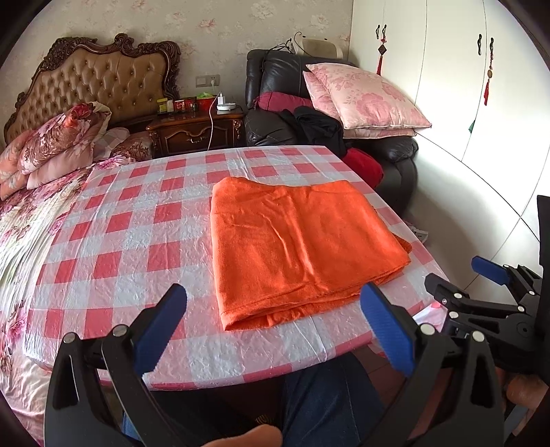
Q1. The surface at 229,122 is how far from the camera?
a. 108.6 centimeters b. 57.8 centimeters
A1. a

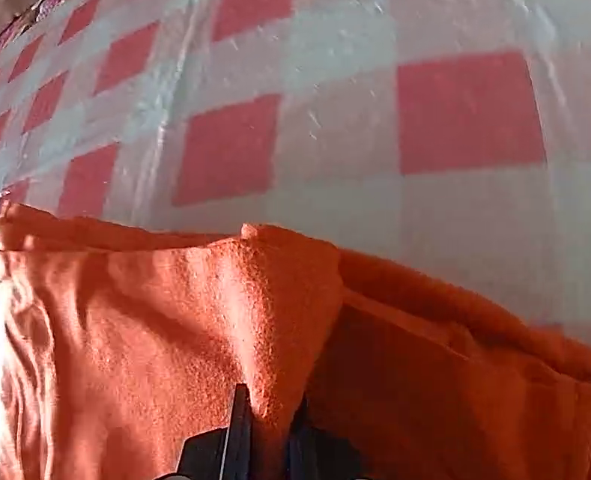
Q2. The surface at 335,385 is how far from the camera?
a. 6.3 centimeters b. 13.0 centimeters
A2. b

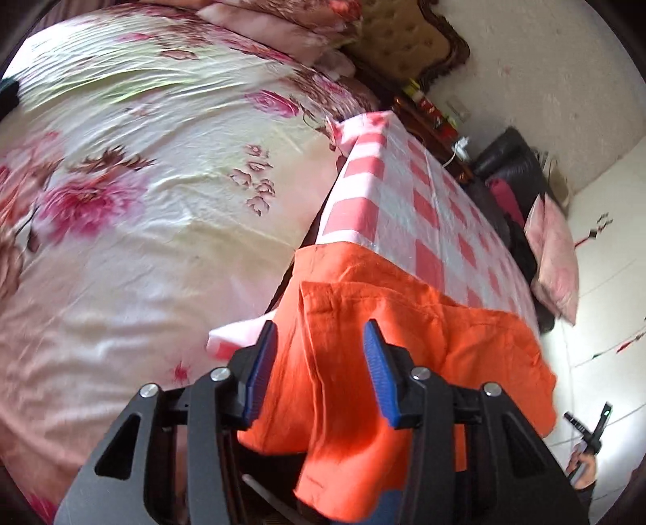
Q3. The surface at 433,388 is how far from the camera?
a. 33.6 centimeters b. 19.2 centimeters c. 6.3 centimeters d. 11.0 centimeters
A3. c

